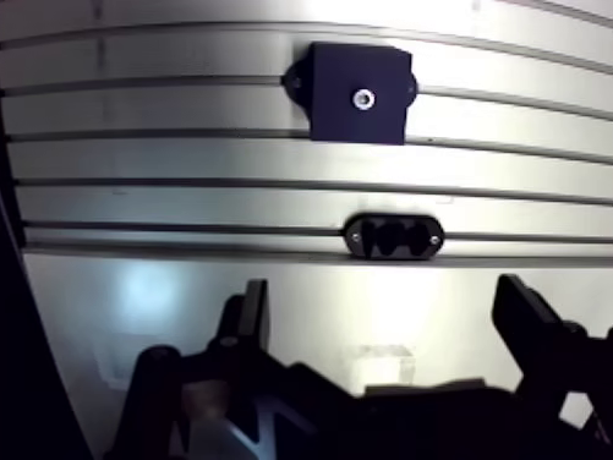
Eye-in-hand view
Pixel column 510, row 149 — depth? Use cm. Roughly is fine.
about 44 centimetres

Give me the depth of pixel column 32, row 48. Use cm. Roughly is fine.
about 38 centimetres

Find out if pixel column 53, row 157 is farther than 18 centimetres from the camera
yes

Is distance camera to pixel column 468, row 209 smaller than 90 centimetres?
yes

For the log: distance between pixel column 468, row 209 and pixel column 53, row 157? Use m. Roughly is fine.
about 0.43 metres

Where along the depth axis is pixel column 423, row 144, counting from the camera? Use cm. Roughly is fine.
about 44 centimetres

